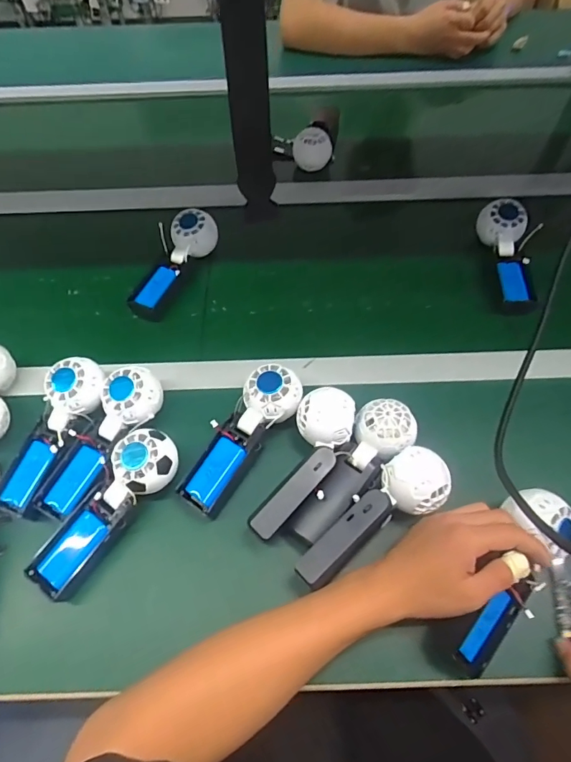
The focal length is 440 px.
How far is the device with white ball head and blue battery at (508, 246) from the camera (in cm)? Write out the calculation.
Endpoints: (491, 201), (530, 308)
Physical size ≈ 15.6 cm
Size in pixels = √((530 - 491)² + (308 - 201)²) = 114 px
Depth = focal length × physical size / size in pixels = 440 × 15.6 / 114 = 60.2 cm
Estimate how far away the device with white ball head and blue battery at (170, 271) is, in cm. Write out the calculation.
Endpoints: (207, 212), (130, 309)
Physical size ≈ 17.2 cm
Size in pixels = √((207 - 130)² + (309 - 212)²) = 124 px
Depth = focal length × physical size / size in pixels = 440 × 17.2 / 124 = 61.0 cm
